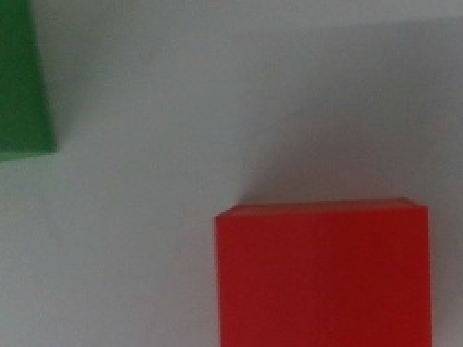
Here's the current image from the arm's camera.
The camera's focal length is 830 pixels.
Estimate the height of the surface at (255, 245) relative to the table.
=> Its height is 5.4 cm.
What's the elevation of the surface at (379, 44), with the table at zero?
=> It's 0.0 cm up.
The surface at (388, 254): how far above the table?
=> It's 5.4 cm up.
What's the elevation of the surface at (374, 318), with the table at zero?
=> It's 5.4 cm up.
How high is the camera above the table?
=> It's 23.7 cm up.
